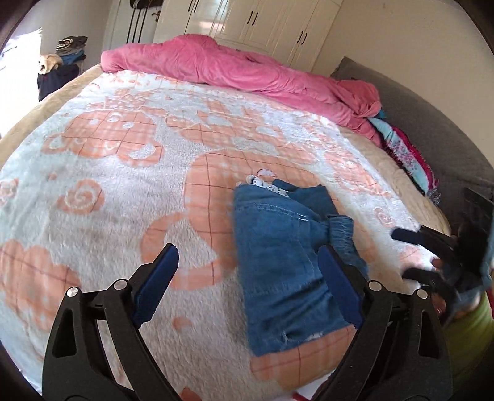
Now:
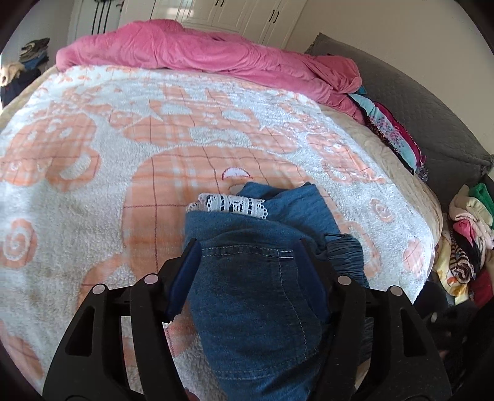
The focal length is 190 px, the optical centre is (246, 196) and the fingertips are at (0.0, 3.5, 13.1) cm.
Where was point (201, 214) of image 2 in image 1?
[248, 186]
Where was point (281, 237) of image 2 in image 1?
[300, 209]
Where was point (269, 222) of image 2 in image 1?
[290, 201]
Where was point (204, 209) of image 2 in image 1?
[250, 184]
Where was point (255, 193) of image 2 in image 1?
[281, 186]
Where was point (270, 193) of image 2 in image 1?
[291, 188]
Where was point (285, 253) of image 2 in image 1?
[302, 216]
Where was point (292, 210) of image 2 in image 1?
[306, 200]
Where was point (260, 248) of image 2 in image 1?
[287, 210]
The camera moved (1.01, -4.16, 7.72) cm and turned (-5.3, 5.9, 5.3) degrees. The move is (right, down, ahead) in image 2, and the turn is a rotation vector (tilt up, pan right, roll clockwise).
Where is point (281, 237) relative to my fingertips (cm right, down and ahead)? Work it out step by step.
Match in image 1: (300, 209)
Lens distortion: small
With the camera's turn undone = (300, 209) rotated by (5.3, -5.9, -5.3) degrees = (279, 187)
Parallax in y = 187 − 237 = -50 px
Pixels from centre = 187 − 196 = -9 px
Depth = (focal length × move down − pixels from centre × move ahead) / parallax = (190 × (-4.16) − (-9) × 7.72) / (-50) = (-790.4 − (-69.48)) / (-50) = -720.92 / (-50) = 14.4 cm
Right of the camera = (x − centre x) × depth / focal length = (281 − 246) × 14.4 / 190 = 2.7 cm
Down from the camera = (y − centre y) × depth / focal length = (237 − 196) × 14.4 / 190 = 3.1 cm
Offset = (right, down, depth) − fingertips = (2.7, 3.1, 14.4) − (0.0, 3.5, 13.1) = (2.7, -0.4, 1.3) cm
Between the fingers? maybe
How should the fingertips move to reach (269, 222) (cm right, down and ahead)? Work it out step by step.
Match in image 1: (290, 201)
Lens distortion: small
With the camera's turn undone = (290, 201) rotated by (5.3, -5.9, -5.3) degrees = (269, 180)
Parallax in y = 180 − 222 = -42 px
Pixels from centre = 180 − 196 = -16 px
Depth = (focal length × move down − pixels from centre × move ahead) / parallax = (190 × (-4.16) − (-16) × 7.72) / (-42) = (-790.4 − (-123.52)) / (-42) = -666.88 / (-42) = 15.9 cm
Right of the camera = (x − centre x) × depth / focal length = (269 − 246) × 15.9 / 190 = 1.9 cm
Down from the camera = (y − centre y) × depth / focal length = (222 − 196) × 15.9 / 190 = 2.2 cm
Offset = (right, down, depth) − fingertips = (1.9, 2.2, 15.9) − (0.0, 3.5, 13.1) = (1.9, -1.3, 2.8) cm
Between the fingers? no
